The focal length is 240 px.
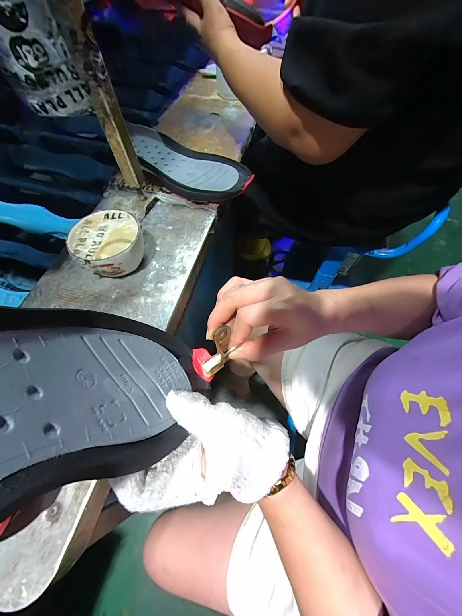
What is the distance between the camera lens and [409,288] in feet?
0.97

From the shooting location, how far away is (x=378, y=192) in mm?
389

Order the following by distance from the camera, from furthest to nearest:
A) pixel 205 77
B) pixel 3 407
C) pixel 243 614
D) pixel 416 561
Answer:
pixel 205 77
pixel 243 614
pixel 416 561
pixel 3 407

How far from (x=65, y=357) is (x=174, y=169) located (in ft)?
1.55

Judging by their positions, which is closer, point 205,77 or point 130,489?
point 130,489

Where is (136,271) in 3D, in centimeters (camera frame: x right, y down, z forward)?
(-15.9, -6.1, 41.3)

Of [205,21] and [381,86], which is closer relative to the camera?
[381,86]

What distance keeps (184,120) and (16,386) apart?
736 mm

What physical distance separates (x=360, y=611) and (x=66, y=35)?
615 mm

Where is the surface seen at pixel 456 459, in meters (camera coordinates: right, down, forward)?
(0.159, 0.107, 0.173)

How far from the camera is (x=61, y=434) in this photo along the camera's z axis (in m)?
0.12

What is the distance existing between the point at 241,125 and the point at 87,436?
74.3 centimetres

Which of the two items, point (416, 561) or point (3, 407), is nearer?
point (3, 407)

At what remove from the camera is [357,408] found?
0.33 meters

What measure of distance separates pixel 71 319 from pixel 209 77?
3.213 feet

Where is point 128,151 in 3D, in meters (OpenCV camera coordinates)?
(-0.166, -0.254, 0.398)

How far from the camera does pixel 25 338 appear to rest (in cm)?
14.0

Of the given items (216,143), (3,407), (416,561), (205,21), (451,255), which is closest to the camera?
(3,407)

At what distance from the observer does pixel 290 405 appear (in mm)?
455

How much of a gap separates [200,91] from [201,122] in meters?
0.20

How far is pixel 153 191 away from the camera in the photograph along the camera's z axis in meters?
0.50

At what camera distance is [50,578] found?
0.23 meters

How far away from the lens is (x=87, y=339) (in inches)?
7.22
